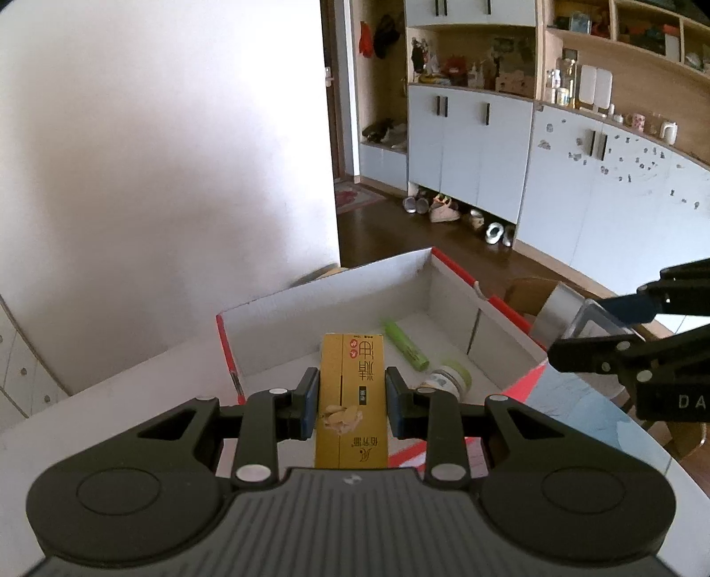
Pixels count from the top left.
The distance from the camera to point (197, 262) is 1.05m.
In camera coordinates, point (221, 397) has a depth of 0.38m.
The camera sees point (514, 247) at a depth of 1.99m.
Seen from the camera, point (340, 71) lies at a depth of 2.40m.
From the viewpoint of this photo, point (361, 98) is 2.54m away.
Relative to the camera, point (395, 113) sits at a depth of 2.63m.
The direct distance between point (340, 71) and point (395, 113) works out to 0.63m.
